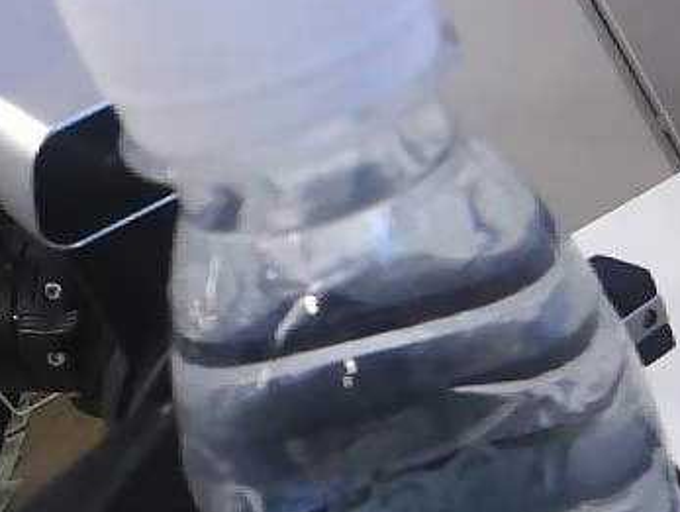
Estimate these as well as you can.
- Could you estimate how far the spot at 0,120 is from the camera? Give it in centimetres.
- Around 26.1cm.
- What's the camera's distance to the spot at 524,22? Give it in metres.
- 1.156m, roughly.
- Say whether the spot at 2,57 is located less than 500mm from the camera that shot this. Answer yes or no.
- No
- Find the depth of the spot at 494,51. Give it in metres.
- That's 1.174m.
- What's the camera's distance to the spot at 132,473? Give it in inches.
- It's about 3.9in away.
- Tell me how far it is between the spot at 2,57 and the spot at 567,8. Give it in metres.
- I'd say 0.688m.
